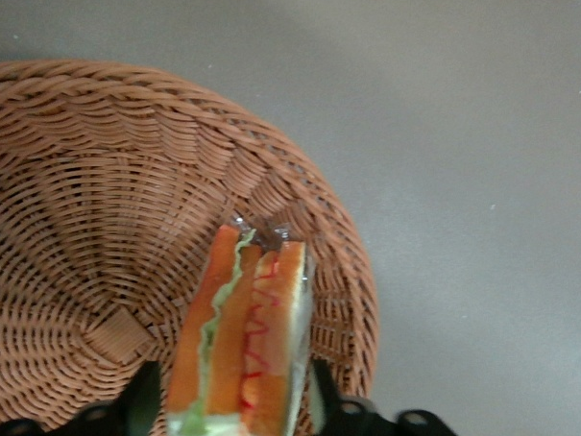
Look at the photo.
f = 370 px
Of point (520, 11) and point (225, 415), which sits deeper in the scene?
point (520, 11)

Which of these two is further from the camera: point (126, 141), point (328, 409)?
point (126, 141)

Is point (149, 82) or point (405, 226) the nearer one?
point (149, 82)

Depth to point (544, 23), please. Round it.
~11 in

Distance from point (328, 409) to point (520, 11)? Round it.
~12 in

